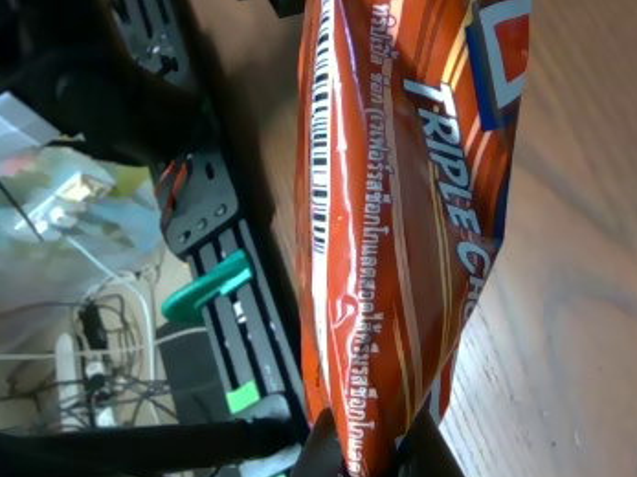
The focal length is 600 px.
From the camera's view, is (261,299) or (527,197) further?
(261,299)

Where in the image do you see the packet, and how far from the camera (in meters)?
(395, 186), 0.085 meters

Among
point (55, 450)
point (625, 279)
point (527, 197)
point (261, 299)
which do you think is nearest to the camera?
point (55, 450)

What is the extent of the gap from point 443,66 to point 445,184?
1.8 cm

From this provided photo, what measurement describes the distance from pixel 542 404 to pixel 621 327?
59 millimetres

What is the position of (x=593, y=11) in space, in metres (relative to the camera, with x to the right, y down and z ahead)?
(0.165, -0.136, 0.343)

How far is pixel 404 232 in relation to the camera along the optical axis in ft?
0.276

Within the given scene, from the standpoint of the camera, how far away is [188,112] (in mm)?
460

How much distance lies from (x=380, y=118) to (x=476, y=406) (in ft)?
0.938

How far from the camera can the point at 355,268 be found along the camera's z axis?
0.266 feet

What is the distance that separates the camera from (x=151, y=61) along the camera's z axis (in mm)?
522

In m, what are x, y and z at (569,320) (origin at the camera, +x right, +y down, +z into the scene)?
(0.138, 0.045, 0.317)

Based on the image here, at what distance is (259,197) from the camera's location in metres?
0.455

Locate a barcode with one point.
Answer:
(314, 149)

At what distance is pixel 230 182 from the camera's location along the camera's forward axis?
43.9 centimetres

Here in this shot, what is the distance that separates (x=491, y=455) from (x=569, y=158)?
0.574 feet

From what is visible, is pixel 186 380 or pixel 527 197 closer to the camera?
pixel 527 197

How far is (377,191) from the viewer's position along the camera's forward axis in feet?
0.272

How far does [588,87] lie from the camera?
0.337 meters
